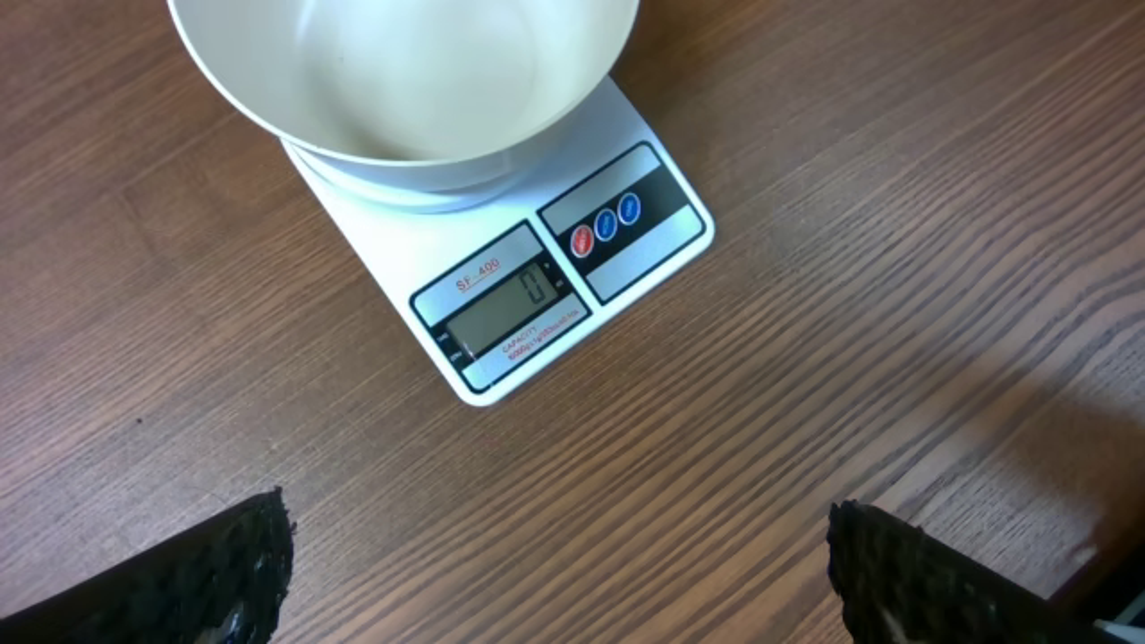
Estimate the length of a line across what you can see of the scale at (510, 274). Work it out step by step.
Real size ~ 14.9 cm
Edge pixels: (378, 282), (630, 105)
Apparent size = sqrt((630 - 378)**2 + (282 - 105)**2) = 308 px
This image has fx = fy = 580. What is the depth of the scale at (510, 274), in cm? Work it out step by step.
Depth = focal length * real size / apparent size = 580 * 14.9 / 308 = 28.1 cm
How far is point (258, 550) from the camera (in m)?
0.086
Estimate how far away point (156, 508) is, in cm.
26.2
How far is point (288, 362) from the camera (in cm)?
27.7
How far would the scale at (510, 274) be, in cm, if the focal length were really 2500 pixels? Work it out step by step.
Depth = focal length * real size / apparent size = 2500 * 14.9 / 308 = 120.9 cm
